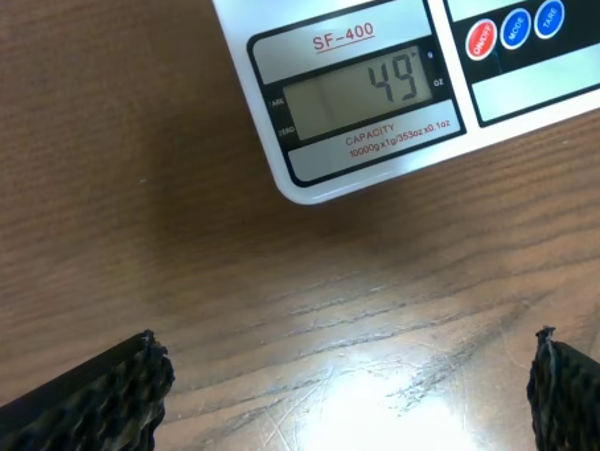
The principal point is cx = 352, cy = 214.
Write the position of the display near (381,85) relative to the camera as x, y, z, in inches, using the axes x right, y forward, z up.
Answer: (0.4, 6.1, 1.8)
